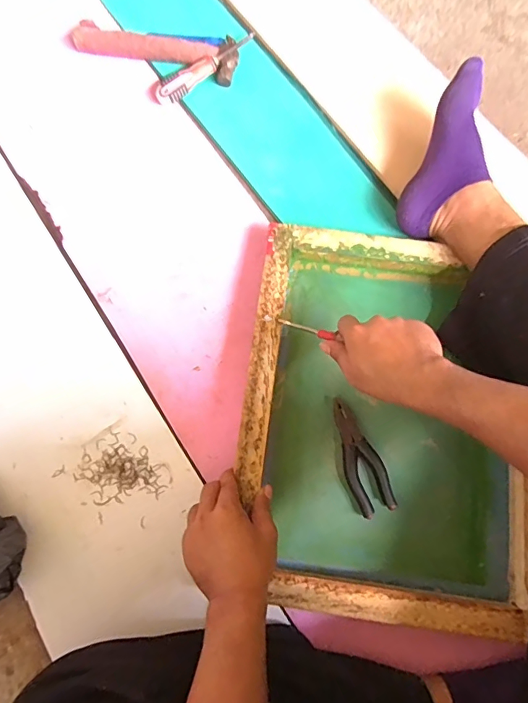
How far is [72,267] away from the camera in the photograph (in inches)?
25.52

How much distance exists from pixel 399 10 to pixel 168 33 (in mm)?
390

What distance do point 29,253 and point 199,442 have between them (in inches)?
14.27

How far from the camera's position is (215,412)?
60.1cm

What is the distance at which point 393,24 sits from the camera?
775 millimetres

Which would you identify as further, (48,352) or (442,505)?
(48,352)

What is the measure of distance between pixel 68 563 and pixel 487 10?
105.6cm

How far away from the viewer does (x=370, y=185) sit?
68.4 cm

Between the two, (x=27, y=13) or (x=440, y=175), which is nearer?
(x=440, y=175)

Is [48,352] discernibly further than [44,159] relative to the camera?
No

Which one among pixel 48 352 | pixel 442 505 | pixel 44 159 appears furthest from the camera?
pixel 44 159

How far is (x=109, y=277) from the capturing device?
25.45 inches

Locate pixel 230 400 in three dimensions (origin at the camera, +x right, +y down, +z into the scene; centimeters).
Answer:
(-4.4, 6.4, 60.7)

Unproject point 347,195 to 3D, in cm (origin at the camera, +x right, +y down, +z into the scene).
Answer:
(12.2, -22.9, 68.0)

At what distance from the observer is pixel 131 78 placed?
0.736 m

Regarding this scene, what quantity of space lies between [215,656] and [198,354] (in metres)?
0.344

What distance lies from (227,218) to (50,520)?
466 mm

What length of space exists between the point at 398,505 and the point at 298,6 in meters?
0.837

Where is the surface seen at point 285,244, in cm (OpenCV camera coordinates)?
(3.0, -14.5, 62.5)

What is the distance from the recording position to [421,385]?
17.35 inches

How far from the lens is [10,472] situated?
57.4cm

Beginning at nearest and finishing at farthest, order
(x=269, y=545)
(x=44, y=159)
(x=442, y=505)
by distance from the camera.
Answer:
(x=269, y=545)
(x=442, y=505)
(x=44, y=159)

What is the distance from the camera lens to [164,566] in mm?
549
